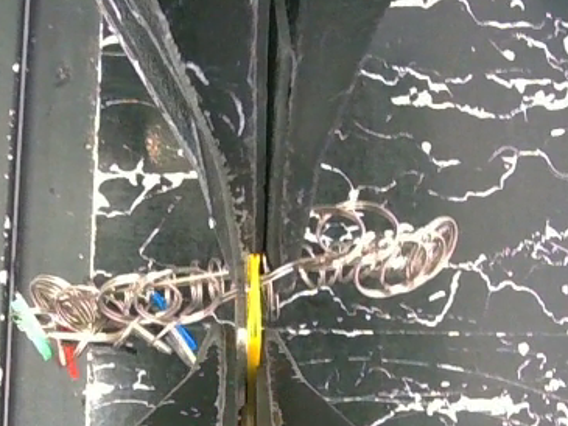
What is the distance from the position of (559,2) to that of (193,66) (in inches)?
15.98

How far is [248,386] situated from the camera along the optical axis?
0.358ft

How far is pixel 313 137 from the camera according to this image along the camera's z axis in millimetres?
113

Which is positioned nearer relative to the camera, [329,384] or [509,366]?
[329,384]

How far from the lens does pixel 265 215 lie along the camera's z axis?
126 millimetres

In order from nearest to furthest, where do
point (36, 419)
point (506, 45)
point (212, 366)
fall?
point (212, 366)
point (36, 419)
point (506, 45)

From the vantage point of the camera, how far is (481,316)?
370 millimetres

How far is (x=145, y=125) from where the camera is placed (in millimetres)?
339

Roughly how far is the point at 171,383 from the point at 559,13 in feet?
1.148

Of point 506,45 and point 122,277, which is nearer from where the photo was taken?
point 122,277

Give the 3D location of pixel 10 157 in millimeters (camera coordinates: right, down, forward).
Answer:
(-145, -29, 317)

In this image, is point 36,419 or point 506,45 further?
point 506,45

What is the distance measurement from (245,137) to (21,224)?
0.818 feet

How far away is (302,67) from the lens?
0.101 meters

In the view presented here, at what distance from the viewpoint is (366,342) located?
1.142ft

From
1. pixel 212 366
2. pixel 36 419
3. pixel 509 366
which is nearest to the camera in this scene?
pixel 212 366

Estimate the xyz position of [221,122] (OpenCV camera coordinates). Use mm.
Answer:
(-11, -15, 105)

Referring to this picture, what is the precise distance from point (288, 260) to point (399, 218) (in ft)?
0.796

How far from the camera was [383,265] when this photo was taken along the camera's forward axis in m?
0.360

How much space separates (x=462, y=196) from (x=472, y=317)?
74 mm

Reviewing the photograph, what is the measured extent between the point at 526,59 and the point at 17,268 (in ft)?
1.117

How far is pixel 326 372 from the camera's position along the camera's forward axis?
13.34 inches

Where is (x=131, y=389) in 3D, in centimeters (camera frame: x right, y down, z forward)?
(-8.0, 9.3, 31.1)
